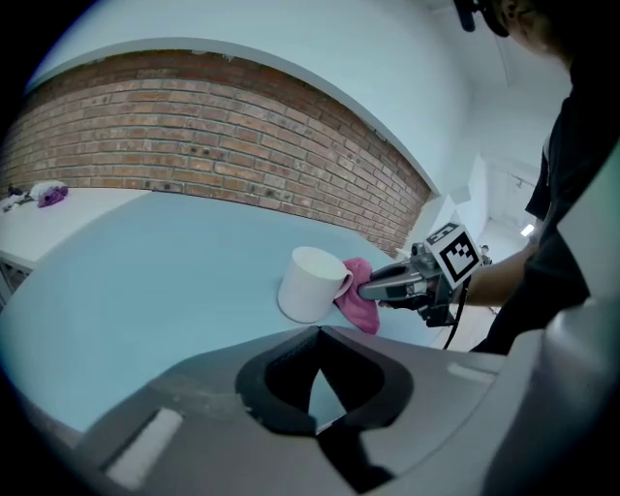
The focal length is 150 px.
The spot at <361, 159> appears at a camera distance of 742 millimeters.
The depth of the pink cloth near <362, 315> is 234 millimeters.
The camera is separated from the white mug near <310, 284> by 176 millimeters.
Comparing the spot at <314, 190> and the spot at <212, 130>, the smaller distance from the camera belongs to the spot at <212, 130>.
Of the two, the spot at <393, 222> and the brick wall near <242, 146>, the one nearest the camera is the brick wall near <242, 146>.
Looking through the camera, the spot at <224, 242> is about 313 millimeters away.
